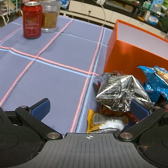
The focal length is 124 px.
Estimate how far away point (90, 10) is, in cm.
146.8
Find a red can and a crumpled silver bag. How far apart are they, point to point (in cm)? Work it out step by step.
Red can: at (32, 20), depth ~ 32.5 cm
Crumpled silver bag: at (120, 92), depth ~ 17.9 cm
Offset across the image ~ 28.9 cm
Depth offset = 32.5 - 17.9 = 14.6 cm
Total distance = sqrt(offset across the image**2 + depth offset**2) = sqrt(28.9**2 + 14.6**2) = 32.4 cm
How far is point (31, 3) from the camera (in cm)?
31.2
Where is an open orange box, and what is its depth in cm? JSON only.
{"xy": [130, 55], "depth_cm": 27.7}
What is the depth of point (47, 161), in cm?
4.1
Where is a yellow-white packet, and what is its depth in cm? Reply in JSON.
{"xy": [105, 123], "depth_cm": 19.4}
